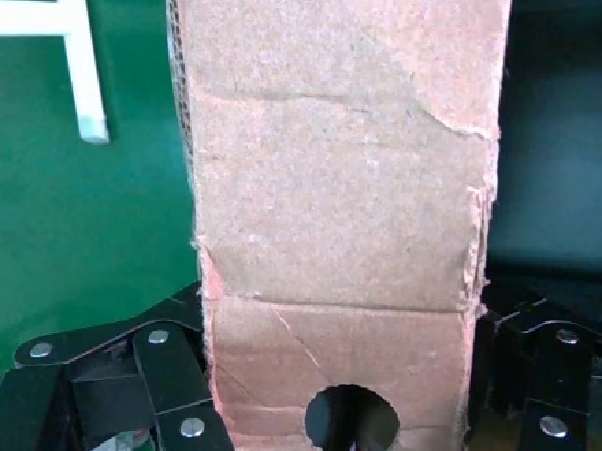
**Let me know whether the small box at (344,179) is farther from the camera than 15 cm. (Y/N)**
N

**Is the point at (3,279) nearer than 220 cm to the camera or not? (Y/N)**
Y

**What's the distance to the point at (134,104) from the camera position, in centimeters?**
around 109.8 cm

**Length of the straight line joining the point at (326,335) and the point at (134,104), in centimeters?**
around 105.3 cm

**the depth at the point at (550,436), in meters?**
around 0.092 m

